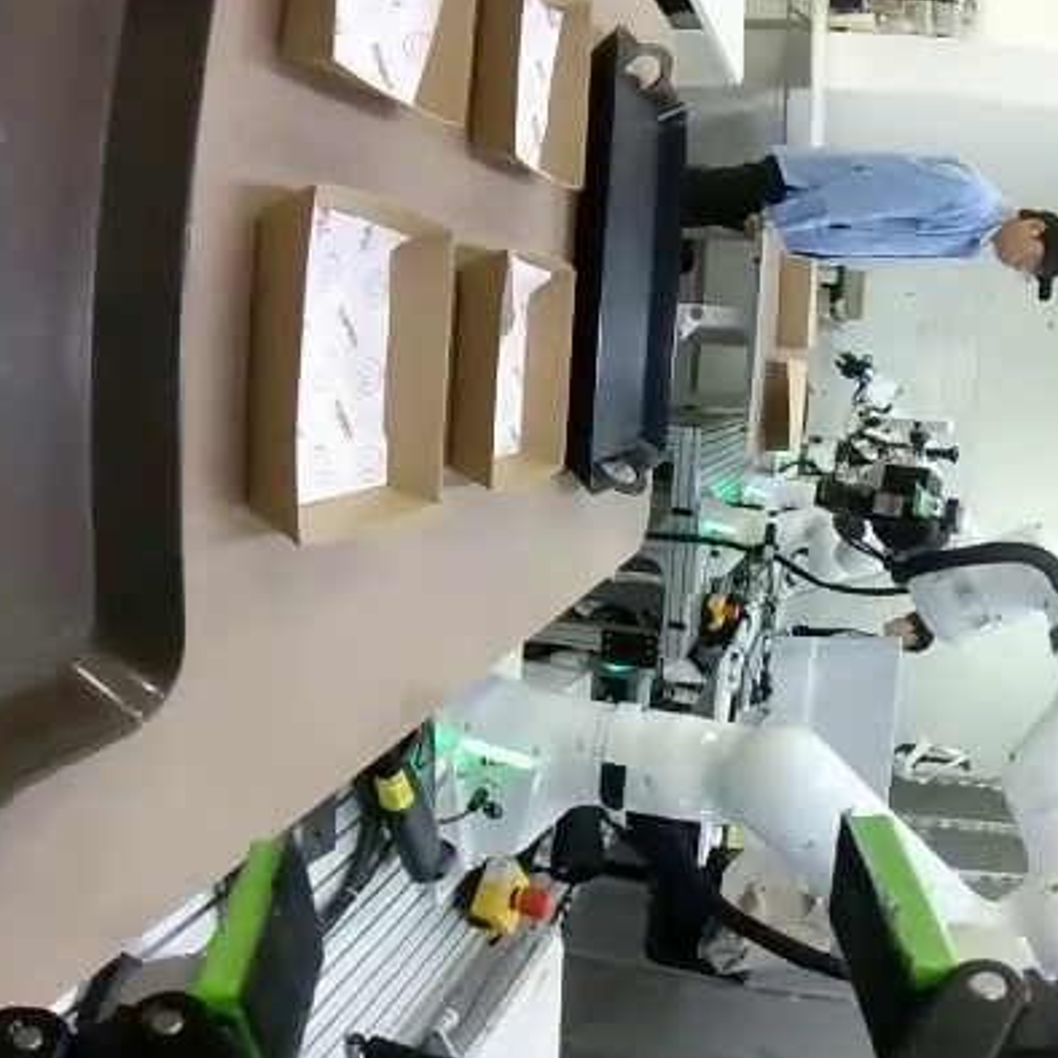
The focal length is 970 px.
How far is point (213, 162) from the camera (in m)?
0.34
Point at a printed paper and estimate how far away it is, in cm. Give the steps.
Location: (342, 347)
Endpoints: (336, 495), (358, 219)
Size in pixels = sqrt((358 - 336)^2 + (495 - 219)^2) = 277 px
True size ≈ 13.0 cm
Depth = focal length * true size / size in pixels = 970 * 13.0 / 277 = 45.5 cm
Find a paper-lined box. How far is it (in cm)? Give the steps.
Location: (355, 272)
Endpoints: (342, 534), (358, 191)
Size in pixels = sqrt((358 - 342)^2 + (534 - 191)^2) = 343 px
True size ≈ 15.6 cm
Depth = focal length * true size / size in pixels = 970 * 15.6 / 343 = 44.1 cm
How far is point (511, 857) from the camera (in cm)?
113.0
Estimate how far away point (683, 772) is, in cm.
101.2
